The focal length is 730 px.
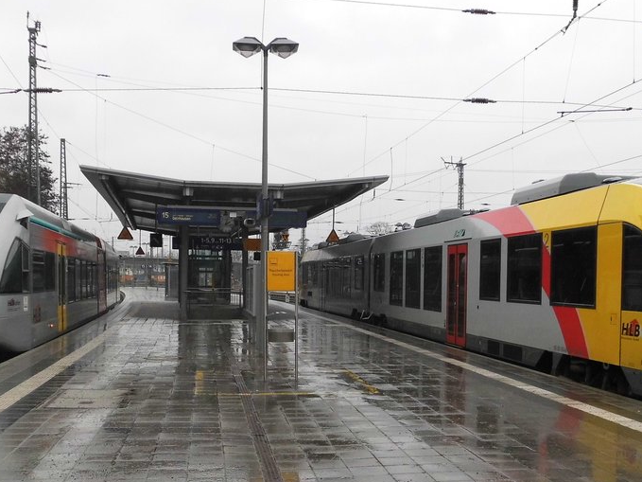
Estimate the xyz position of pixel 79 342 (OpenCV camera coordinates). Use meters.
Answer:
(-5.29, 2.24, 16.08)

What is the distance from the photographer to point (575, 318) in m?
10.6

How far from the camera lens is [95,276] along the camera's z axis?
2548 centimetres

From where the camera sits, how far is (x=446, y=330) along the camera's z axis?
643 inches

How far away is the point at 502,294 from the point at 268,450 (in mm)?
7868

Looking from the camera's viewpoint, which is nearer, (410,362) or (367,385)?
(367,385)

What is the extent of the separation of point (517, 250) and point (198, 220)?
1150cm

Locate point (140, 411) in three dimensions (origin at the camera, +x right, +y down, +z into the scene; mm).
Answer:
(-2065, 1955, 8288)

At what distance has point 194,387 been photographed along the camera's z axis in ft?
32.8

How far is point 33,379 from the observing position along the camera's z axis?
10.6 m

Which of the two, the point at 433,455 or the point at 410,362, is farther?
the point at 410,362

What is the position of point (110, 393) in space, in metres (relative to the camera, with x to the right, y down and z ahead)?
(-2.75, 2.00, 9.50)

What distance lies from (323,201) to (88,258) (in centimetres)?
762

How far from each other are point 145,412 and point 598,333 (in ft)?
20.1

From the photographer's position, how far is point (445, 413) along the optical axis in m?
8.23

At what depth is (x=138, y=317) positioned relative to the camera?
24.4 metres

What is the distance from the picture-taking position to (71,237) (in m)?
19.1

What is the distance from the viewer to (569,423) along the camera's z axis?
24.9 feet

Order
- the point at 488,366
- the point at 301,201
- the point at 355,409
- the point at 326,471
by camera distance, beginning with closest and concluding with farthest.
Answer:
the point at 326,471, the point at 355,409, the point at 488,366, the point at 301,201

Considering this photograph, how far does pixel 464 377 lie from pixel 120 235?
662 inches

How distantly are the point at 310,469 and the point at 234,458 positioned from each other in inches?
28.9

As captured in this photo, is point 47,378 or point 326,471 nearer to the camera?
point 326,471

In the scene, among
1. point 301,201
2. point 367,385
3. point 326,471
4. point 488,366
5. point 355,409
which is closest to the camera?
point 326,471
